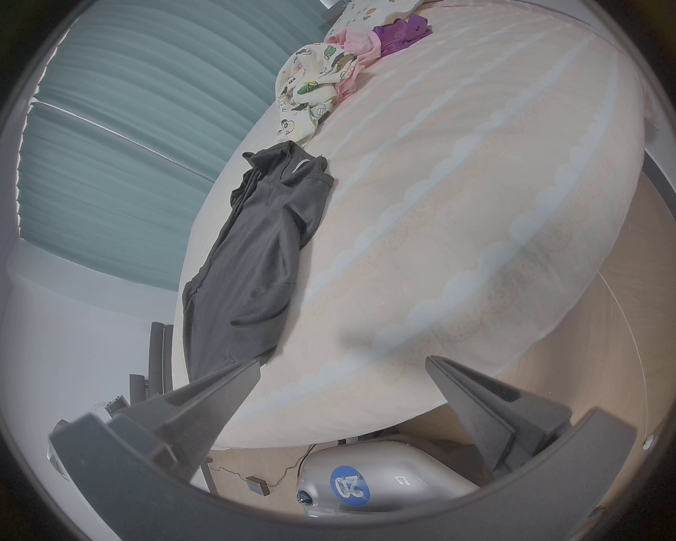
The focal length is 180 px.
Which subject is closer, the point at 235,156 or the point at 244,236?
the point at 244,236

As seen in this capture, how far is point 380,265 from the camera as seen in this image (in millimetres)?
138

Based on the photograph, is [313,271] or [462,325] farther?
[313,271]

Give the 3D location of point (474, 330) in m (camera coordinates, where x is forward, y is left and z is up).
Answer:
(0.089, -0.081, -0.035)

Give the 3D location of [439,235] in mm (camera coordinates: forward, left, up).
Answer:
(115, -71, 25)

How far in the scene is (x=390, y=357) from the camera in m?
0.114

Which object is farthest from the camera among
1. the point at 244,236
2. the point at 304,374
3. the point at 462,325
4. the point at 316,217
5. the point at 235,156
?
the point at 235,156

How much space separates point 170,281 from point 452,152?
2834 mm

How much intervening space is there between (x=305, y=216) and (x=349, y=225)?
0.053 meters

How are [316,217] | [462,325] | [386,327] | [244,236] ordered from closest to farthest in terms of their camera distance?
1. [462,325]
2. [386,327]
3. [316,217]
4. [244,236]

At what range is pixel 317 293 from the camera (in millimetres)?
169

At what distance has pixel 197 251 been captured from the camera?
66.5 cm

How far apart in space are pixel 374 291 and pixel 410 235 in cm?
5.0

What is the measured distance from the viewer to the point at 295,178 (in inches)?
9.38

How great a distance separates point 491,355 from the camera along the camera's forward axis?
0.263 ft

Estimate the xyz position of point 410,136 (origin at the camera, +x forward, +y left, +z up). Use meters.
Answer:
(0.153, -0.074, 0.137)

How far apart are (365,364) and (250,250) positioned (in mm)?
244

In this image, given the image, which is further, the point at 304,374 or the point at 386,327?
the point at 304,374

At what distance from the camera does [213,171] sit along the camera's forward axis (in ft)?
4.121

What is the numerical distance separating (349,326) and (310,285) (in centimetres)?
6.0

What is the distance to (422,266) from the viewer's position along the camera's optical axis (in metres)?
0.118

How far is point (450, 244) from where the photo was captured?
0.109 metres

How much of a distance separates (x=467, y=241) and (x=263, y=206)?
0.313 m
